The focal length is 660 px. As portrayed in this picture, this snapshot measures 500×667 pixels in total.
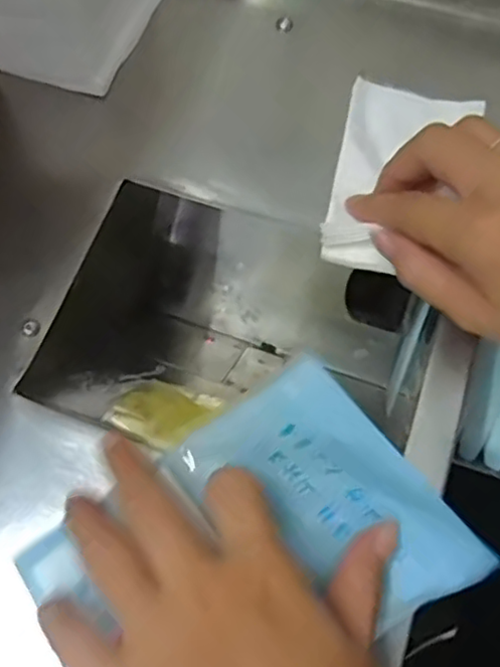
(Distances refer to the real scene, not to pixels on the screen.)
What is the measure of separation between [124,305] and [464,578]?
0.30 metres

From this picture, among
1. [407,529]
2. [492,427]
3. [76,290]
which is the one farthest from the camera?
[76,290]

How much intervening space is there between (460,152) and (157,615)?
0.695 ft

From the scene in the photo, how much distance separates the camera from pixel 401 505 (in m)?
0.28

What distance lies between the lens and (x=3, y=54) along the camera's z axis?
1.153 ft

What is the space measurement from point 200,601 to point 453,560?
4.20 inches

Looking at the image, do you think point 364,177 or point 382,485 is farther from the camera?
point 364,177

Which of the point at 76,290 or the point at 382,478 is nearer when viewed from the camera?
the point at 382,478

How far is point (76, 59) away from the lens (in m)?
0.34

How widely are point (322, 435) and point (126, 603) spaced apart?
0.11 m

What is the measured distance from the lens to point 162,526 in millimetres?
248

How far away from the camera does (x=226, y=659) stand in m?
0.21

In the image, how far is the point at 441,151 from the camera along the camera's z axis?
0.28m

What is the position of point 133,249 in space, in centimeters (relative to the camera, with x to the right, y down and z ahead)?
(-8.6, -6.2, 47.9)

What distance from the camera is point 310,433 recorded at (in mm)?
300

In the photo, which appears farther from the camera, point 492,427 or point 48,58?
point 492,427

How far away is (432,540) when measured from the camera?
0.28m

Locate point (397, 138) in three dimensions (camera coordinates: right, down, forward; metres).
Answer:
(0.075, -0.100, 0.341)

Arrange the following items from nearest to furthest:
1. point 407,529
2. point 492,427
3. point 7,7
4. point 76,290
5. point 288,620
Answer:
point 288,620, point 407,529, point 7,7, point 492,427, point 76,290

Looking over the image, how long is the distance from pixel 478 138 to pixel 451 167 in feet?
0.06

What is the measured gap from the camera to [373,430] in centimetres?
30.0

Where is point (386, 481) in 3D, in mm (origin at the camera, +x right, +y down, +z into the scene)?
(56, 61, 284)
